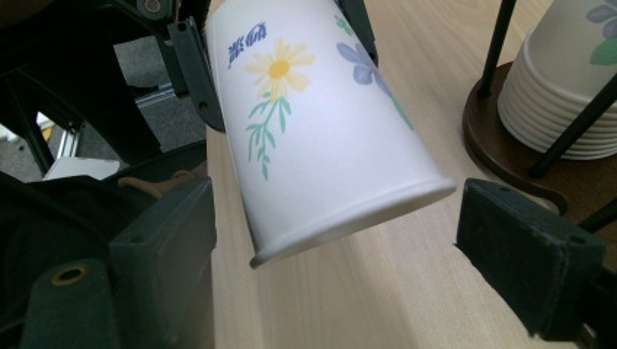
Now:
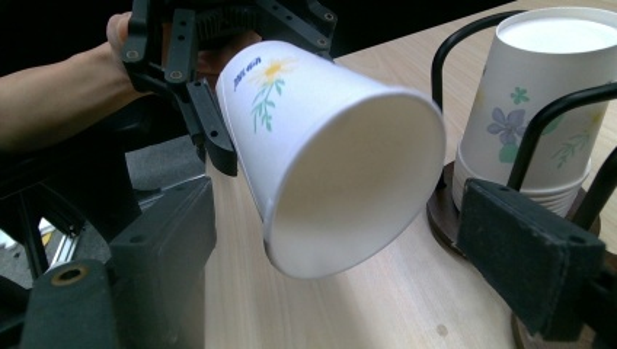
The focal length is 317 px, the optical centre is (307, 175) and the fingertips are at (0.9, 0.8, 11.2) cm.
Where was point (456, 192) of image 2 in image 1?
[505, 103]
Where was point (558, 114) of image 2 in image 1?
out of view
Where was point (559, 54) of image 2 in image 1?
out of view
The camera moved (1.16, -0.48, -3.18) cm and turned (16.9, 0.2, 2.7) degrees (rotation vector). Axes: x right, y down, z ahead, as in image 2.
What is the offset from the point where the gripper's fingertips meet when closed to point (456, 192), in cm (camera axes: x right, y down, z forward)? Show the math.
Match in image 1: (505, 103)
Lens distortion: small
Corrected for the turn = (505, 103) rotated by (-16.9, -0.2, -2.7) degrees = (497, 189)
Shift in x = 497 - 456 = 41 px
Pixels from centre = 497 - 307 = 190 px
Depth = (focal length * move right - pixels from centre * move ahead) / shift = (317 * 1.16 - 190 * (-3.18)) / 41 = (367.72 - (-604.2)) / 41 = 971.92 / 41 = 23.7 cm
Right of the camera = (x - centre x) * depth / focal length = (456 - 307) * 23.7 / 317 = 11.1 cm
Down from the camera = (y - centre y) * depth / focal length = (192 - 175) * 23.7 / 317 = 1.3 cm
Offset = (right, down, depth) - fingertips = (11.1, 1.3, 23.7) - (0.9, 0.8, 11.2) = (10.2, 0.5, 12.5) cm
Would closing now pinch that exact spot? no
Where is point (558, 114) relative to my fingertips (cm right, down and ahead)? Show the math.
Match in image 1: out of view, so can't triangulate
Depth by eye: about 12.7 cm
Right of the camera: about 10.2 cm
Down from the camera: about -2.5 cm
Offset = (right, down, depth) - fingertips = (10.2, -2.5, 12.7) - (0.9, 0.8, 11.2) = (9.3, -3.3, 1.5) cm
Would closing now pinch that exact spot? no
